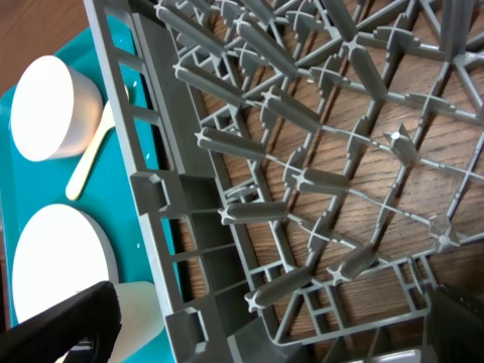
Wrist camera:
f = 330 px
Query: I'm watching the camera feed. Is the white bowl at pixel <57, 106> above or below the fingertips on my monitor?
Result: above
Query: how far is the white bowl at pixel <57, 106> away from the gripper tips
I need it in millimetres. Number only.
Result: 368
